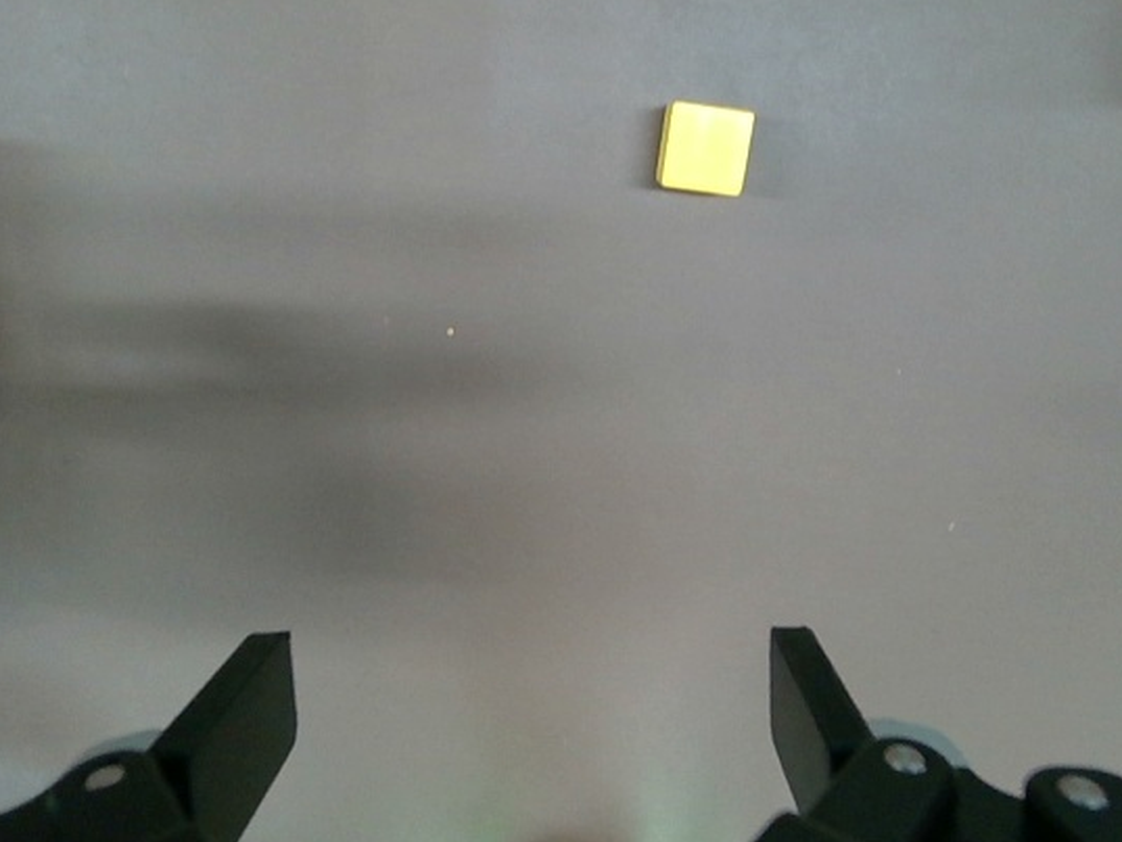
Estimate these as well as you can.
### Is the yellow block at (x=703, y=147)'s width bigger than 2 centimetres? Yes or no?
yes

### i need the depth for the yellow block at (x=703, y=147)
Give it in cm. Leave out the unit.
48.0

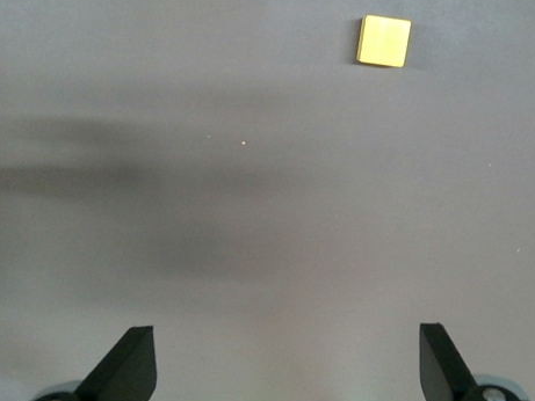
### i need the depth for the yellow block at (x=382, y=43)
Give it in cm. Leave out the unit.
48.7

